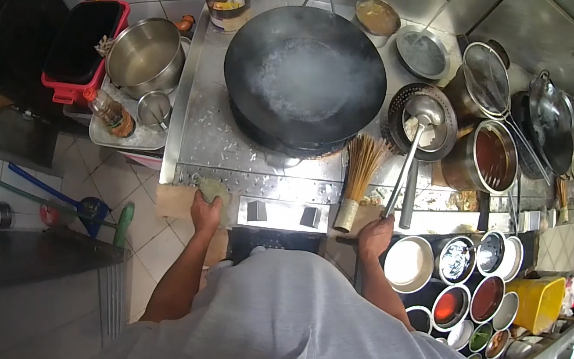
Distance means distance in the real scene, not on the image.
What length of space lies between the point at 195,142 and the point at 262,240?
2.579ft

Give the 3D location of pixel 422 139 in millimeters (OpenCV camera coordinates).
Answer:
(436, -118, 781)

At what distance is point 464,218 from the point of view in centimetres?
136.8

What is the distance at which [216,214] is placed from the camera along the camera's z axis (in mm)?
657

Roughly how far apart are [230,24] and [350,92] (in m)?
0.487

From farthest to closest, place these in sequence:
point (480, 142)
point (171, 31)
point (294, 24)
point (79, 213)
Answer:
point (480, 142) > point (79, 213) > point (171, 31) > point (294, 24)

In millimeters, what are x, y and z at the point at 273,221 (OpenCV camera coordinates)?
(-38, 116, 733)

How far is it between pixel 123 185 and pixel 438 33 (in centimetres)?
181.9

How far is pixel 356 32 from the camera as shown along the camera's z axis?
0.714 metres

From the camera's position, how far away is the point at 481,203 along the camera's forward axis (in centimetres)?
80.1

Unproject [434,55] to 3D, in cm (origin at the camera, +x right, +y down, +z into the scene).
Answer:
(58.8, -46.9, 86.3)

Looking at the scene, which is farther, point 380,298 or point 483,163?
point 483,163

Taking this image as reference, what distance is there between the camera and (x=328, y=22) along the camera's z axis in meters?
0.704

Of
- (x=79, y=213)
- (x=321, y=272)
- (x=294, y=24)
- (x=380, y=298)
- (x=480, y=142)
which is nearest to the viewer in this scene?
(x=321, y=272)

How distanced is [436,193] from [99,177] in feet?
5.786

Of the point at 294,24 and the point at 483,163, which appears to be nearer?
the point at 294,24

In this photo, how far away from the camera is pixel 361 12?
80.0cm

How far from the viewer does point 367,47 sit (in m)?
0.673

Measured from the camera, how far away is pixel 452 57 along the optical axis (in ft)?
2.933

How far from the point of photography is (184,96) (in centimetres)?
78.9

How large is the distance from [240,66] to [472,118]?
76.1 cm

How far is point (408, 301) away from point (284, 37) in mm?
904

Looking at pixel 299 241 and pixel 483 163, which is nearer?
pixel 299 241
